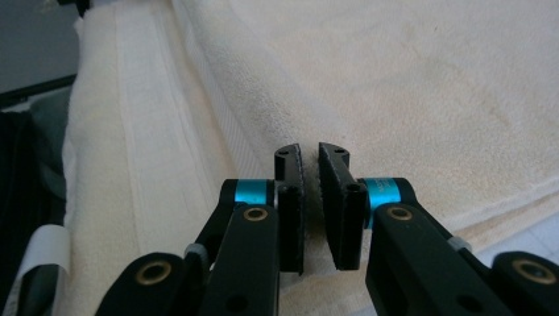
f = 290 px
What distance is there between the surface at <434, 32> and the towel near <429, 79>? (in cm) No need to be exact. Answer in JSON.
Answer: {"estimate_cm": 6}
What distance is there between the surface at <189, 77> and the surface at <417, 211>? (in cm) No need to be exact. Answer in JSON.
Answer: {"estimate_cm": 19}
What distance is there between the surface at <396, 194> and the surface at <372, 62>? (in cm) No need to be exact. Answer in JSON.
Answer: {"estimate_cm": 15}
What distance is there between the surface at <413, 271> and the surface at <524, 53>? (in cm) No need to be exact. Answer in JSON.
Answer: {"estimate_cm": 23}
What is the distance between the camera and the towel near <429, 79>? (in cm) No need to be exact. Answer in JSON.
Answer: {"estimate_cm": 19}
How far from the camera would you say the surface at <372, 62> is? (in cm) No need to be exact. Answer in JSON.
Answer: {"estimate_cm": 20}
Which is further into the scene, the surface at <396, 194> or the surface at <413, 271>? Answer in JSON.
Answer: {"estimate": "surface at <396, 194>"}
